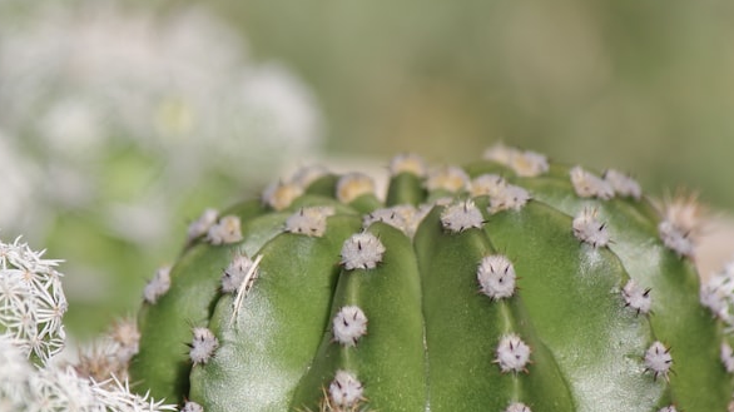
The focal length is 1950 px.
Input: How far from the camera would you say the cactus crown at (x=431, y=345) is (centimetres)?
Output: 26.5 cm
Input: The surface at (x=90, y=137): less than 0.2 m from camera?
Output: no
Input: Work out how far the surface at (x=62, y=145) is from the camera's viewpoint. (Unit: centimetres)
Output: 39.0 cm
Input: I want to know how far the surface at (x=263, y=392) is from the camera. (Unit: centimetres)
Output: 26.8 cm
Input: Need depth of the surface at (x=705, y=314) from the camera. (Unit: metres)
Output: 0.279 m
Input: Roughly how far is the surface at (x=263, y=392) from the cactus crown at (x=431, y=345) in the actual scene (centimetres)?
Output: 2.4 cm
